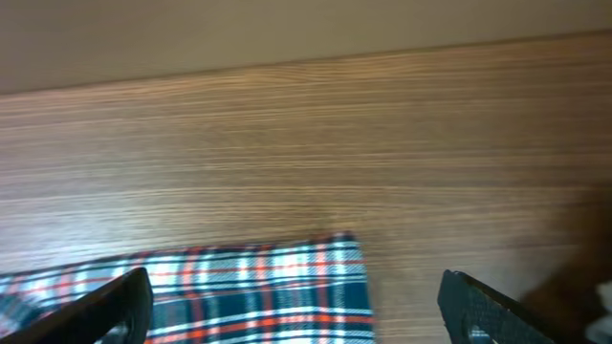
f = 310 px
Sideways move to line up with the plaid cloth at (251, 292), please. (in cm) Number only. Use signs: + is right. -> -3.6
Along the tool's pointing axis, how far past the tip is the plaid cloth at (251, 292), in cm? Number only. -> 9.0
